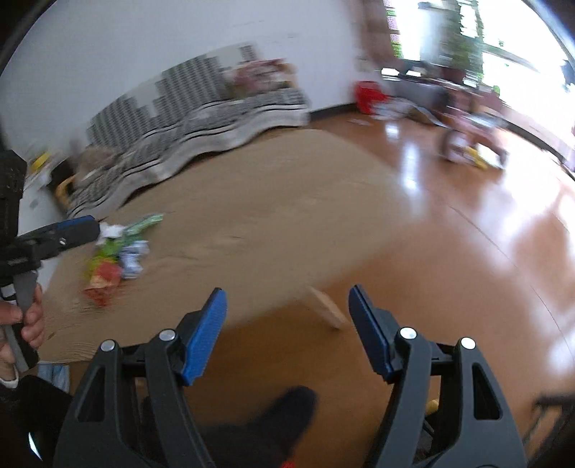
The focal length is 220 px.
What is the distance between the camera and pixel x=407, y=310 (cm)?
60.2 centimeters
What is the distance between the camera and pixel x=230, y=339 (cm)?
65.3 centimeters
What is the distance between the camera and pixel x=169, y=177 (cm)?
100.9 centimeters
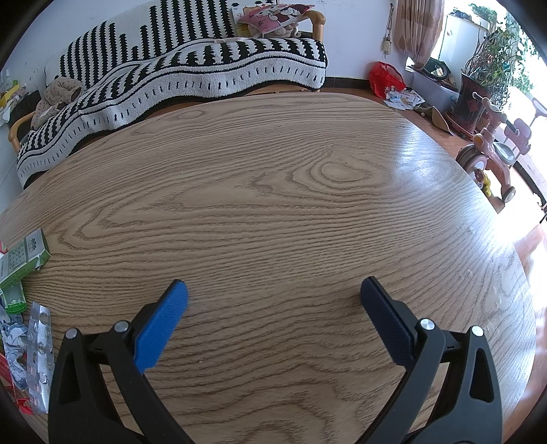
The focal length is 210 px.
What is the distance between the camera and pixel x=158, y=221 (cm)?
13.9 centimeters
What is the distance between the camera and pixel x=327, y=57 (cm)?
123.1 centimeters
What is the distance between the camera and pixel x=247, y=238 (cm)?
13.1 centimeters
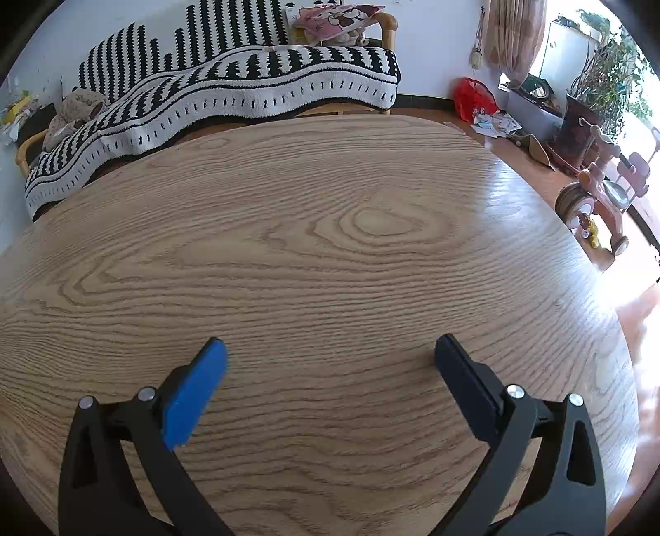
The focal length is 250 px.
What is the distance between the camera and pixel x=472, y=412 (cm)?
6.9 centimeters
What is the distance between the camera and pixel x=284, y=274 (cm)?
13.6 centimeters
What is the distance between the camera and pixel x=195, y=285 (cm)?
13.2 centimeters
